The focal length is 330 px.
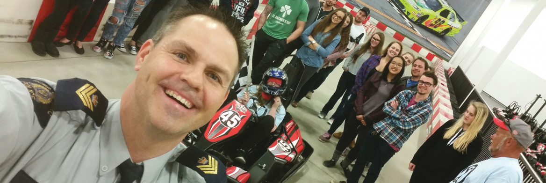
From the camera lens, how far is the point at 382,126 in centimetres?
338

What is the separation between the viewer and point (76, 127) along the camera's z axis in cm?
78

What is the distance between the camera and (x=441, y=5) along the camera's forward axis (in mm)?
12070

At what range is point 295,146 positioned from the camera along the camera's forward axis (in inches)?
126

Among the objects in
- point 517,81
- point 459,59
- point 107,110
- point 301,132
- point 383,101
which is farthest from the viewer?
point 459,59

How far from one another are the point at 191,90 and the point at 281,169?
2297 millimetres

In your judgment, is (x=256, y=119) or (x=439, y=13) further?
(x=439, y=13)

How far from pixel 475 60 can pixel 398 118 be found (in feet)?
26.8

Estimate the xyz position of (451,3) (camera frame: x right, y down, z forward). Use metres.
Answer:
(6.52, -3.19, 12.14)

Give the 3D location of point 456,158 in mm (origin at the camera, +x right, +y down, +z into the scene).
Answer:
(1663, 612, 3023)

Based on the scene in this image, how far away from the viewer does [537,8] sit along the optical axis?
6168 millimetres

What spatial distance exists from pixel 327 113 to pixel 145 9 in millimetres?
3048

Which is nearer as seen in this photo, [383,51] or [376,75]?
[376,75]

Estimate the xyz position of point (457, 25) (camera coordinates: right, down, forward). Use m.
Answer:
(6.90, -2.47, 12.45)

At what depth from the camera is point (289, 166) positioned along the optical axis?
312cm

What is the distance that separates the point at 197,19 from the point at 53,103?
411mm

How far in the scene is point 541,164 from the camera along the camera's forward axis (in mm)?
4188

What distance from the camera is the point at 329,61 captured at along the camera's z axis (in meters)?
4.68

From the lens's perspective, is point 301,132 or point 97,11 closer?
point 97,11

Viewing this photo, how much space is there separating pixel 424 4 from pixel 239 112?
11596 millimetres

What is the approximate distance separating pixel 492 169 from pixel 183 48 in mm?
2620

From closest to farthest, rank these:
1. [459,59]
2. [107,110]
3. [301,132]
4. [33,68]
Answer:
[107,110]
[33,68]
[301,132]
[459,59]

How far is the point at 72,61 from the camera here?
332 centimetres
